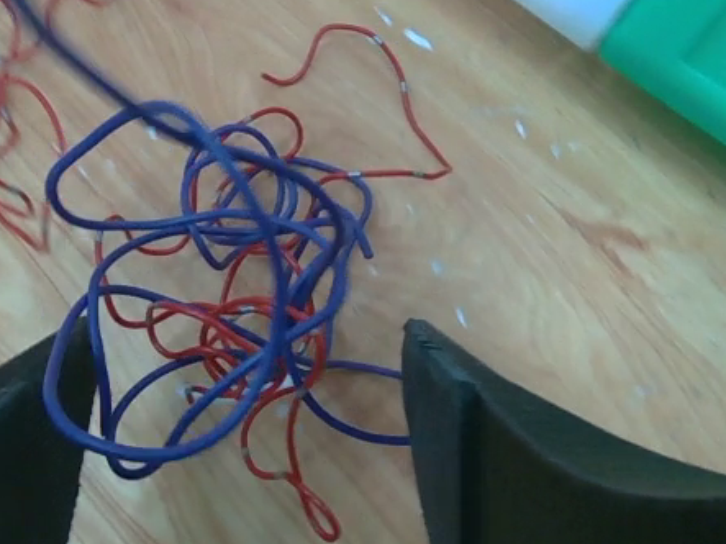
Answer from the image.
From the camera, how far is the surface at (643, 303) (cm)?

About 18.6 cm.

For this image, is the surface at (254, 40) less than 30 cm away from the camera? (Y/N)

Y

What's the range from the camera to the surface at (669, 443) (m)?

Close to 0.178 m.

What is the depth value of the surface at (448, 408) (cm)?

Roughly 11.1 cm.

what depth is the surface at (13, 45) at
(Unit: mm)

Its depth is about 191 mm.

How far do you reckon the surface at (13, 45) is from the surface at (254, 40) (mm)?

About 70 mm, straight-line.

